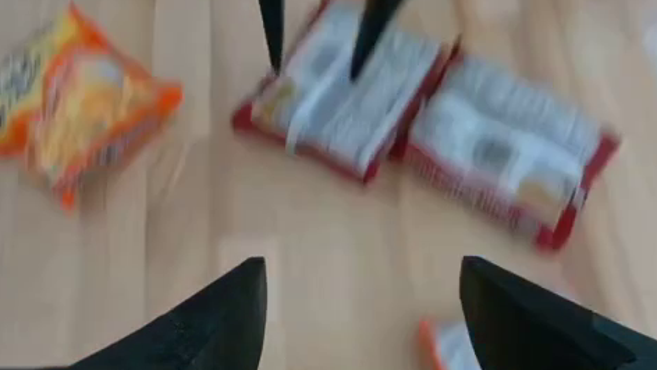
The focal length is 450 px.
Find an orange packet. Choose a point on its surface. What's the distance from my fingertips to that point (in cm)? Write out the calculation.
Where the fingertips would meet: at (371, 274), depth: about 10.9 cm
Orange packet: at (67, 103), depth: about 30.1 cm
Forward = object depth - fingertip depth = 30.1 - 10.9 = 19.2 cm
Right of the fingertips: about -18.5 cm
Down from the fingertips: about -8.1 cm
Straight-line distance = sqrt(forward^2 + right^2 + down^2) = sqrt(19.2^2 + (-18.5)^2 + (-8.1)^2) = 27.9 cm
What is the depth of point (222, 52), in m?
0.369
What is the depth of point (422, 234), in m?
0.330
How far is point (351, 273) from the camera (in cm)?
31.8
